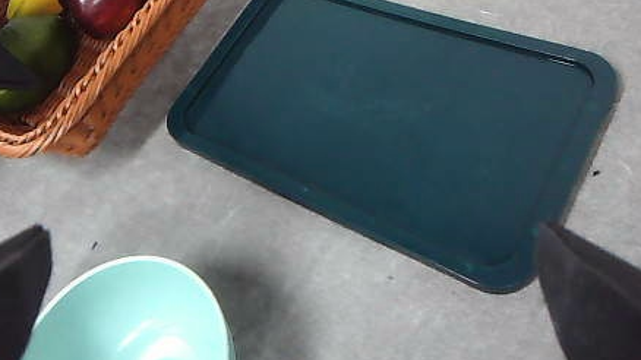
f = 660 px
- Suppose you trimmed away the right half of the picture. Would most of the dark teal tray located at <442, 135> remain?
A. no B. yes
- A.
- Hit the dark teal tray located at <442, 135> sideways toward the nearest side edge of the frame. Which way is that, left or right?
A. left B. right
- B.
- Is the right half of the image free of the part of the light teal bowl located at <129, 357>?
A. no B. yes
- B.
